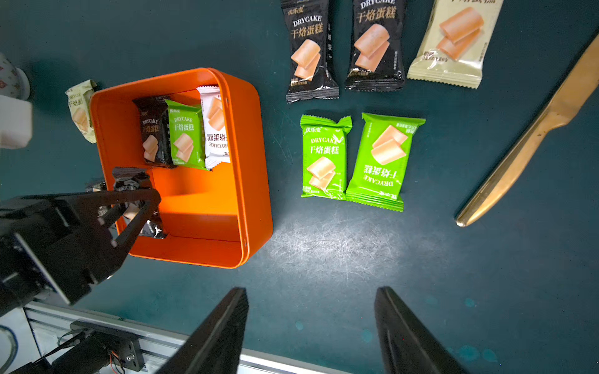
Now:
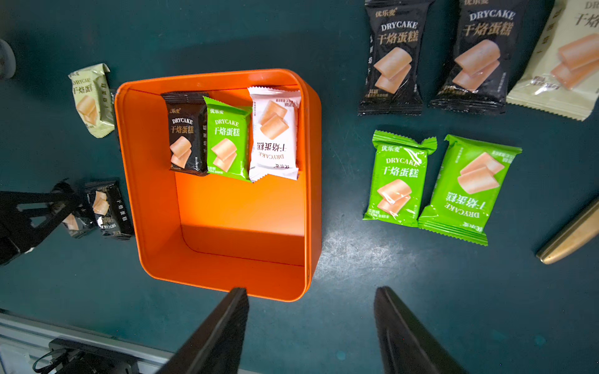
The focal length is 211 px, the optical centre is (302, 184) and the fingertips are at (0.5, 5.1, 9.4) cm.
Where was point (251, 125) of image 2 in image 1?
[202, 120]
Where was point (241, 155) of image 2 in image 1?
[196, 147]
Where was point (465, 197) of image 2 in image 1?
[379, 168]
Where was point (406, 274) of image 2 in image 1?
[345, 245]
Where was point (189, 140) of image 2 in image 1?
[156, 138]
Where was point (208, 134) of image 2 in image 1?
[170, 131]
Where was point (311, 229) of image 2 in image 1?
[244, 206]
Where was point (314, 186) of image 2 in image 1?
[248, 168]
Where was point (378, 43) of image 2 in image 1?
[292, 37]
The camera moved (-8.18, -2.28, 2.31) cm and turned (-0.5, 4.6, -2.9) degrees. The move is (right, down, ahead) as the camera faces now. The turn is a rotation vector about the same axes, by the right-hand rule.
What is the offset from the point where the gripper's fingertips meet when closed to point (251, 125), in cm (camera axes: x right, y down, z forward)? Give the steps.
Match in image 1: (202, 120)
Lens distortion: small
Without the rotation = (202, 120) rotated by (0.5, -4.6, 2.9) degrees = (184, 110)
Shift in x = 184 − 251 = -67 px
Pixels from centre = 184 − 302 = -118 px
Depth = (focal length × move right − pixels from centre × move ahead) ÷ shift = (211 × (-8.18) − (-118) × 2.31) ÷ (-67) = (-1725.98 − (-272.58)) ÷ (-67) = -1453.4 ÷ (-67) = 21.7 cm
Right of the camera ≈ -5.3 cm
Down from the camera ≈ -5.7 cm
Offset = (right, down, depth) − fingertips = (-5.3, -5.7, 21.7) − (0.5, 5.1, 9.4) = (-5.8, -10.8, 12.3) cm
Would closing now pinch that exact spot? no
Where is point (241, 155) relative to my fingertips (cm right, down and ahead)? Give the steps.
Match in image 1: (196, 147)
Lens distortion: small
Without the rotation = (196, 147) rotated by (0.5, -4.6, 2.9) degrees = (176, 137)
Shift in x = 176 − 241 = -65 px
Pixels from centre = 176 − 302 = -126 px
Depth = (focal length × move right − pixels from centre × move ahead) ÷ shift = (211 × (-8.18) − (-126) × 2.31) ÷ (-65) = (-1725.98 − (-291.06)) ÷ (-65) = -1434.92 ÷ (-65) = 22.1 cm
Right of the camera ≈ -6.5 cm
Down from the camera ≈ -2.9 cm
Offset = (right, down, depth) − fingertips = (-6.5, -2.9, 22.1) − (0.5, 5.1, 9.4) = (-7.0, -8.0, 12.7) cm
Would closing now pinch that exact spot? no
